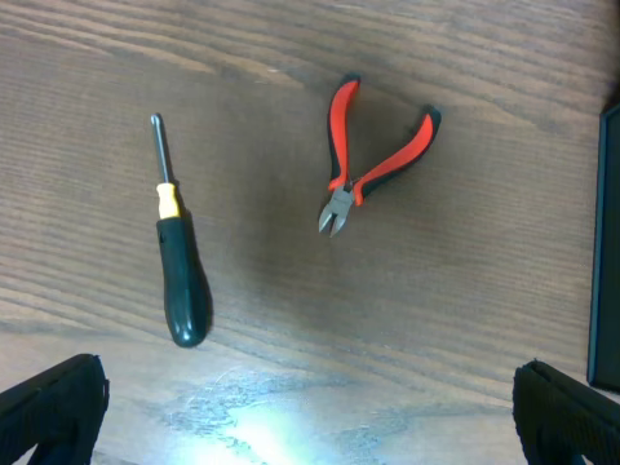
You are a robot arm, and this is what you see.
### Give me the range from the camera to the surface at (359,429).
Roughly 24.6 cm.

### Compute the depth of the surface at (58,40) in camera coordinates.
Roughly 29.4 cm.

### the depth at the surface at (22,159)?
Roughly 27.7 cm.

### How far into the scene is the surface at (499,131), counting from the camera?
Roughly 28.2 cm.

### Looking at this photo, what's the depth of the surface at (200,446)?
Roughly 24.4 cm.

